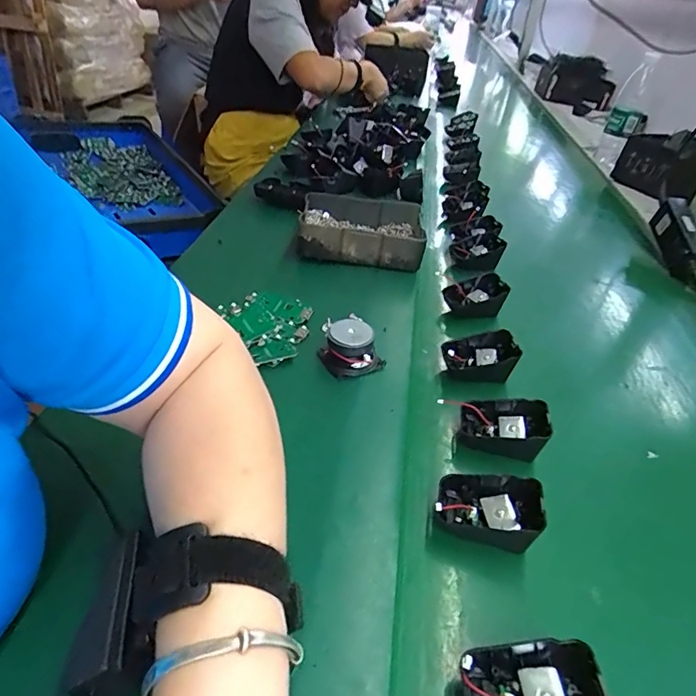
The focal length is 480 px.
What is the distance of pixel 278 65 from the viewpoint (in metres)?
1.12

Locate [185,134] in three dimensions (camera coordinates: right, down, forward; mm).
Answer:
(-547, -718, 1616)

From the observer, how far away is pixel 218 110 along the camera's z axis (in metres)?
1.35

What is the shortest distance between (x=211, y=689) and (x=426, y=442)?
25.5cm

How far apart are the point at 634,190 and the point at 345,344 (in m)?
0.88

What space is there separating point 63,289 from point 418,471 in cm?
27.3

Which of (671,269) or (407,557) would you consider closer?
(407,557)

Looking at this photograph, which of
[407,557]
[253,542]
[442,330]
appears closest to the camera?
[253,542]

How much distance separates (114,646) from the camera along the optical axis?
21.4cm

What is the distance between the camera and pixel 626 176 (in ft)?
3.39

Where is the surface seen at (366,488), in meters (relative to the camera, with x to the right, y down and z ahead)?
(0.014, 0.104, 0.357)

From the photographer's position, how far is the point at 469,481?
35.1cm

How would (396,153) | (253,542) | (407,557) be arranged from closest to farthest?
(253,542) < (407,557) < (396,153)

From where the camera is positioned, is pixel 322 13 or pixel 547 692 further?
pixel 322 13

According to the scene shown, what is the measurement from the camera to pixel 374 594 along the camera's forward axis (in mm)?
294

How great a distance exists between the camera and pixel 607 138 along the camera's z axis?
112.6 centimetres

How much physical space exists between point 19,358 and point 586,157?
1.32 meters

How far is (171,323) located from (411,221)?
1.572ft

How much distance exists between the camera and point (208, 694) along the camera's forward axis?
7.11 inches

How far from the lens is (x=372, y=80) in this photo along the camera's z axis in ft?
4.23

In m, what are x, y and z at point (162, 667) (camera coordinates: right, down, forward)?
(-0.075, 0.128, 0.193)

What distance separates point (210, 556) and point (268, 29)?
1230 mm
